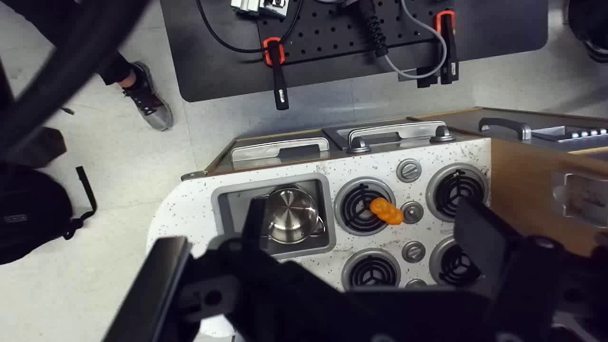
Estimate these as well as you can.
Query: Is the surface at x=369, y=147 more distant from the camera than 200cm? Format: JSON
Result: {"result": false}
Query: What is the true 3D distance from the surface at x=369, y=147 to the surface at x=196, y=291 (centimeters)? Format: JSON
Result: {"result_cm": 69.1}
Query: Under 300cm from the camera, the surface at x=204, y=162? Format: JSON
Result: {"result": true}
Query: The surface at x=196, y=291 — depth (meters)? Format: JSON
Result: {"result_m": 0.110}
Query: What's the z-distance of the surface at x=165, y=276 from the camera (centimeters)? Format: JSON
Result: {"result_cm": 9.8}
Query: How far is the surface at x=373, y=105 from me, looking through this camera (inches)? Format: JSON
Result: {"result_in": 50.9}
